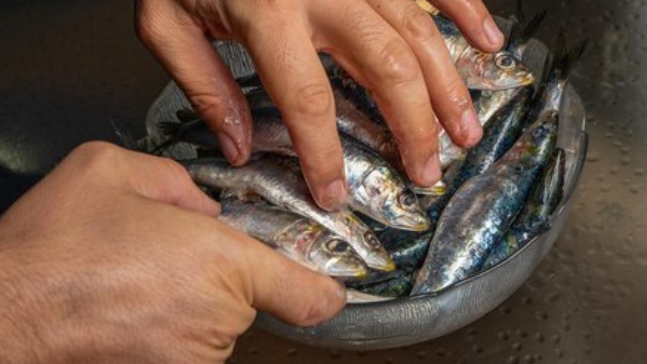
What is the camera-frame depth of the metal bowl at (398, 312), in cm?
86.8
